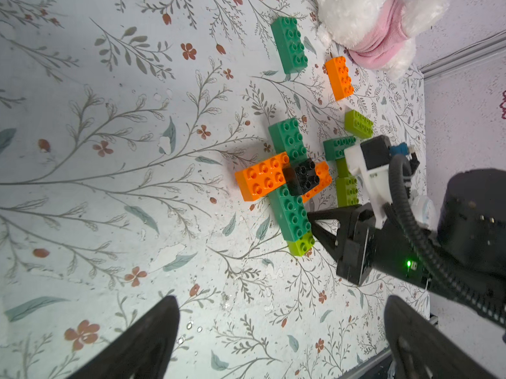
The lime green brick @ (301, 245) won't move. To reach it, does the half-built lego pinwheel @ (285, 186) go up or down in the image?

down

Is the tool center point of the end effector to the left of the black square brick @ (301, 176)? Return a boolean.

true

Which sideways direction is toward the lime green brick @ (301, 245) for the gripper, left or right?

right

Picture-wise, is the lime green brick @ (301, 245) up or down from the black square brick @ (301, 176)?

down

